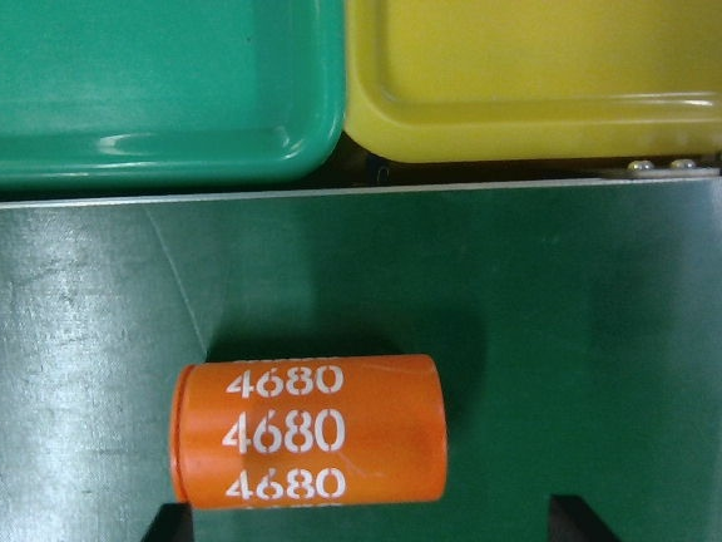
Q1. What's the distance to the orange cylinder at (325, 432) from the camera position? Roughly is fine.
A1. The camera is 17 centimetres from the orange cylinder at (325, 432).

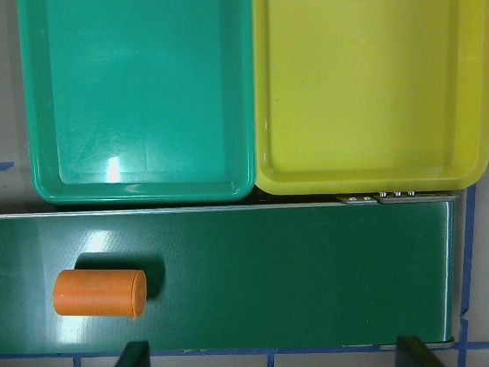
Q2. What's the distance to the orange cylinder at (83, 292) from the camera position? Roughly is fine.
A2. The camera is 40 centimetres from the orange cylinder at (83, 292).

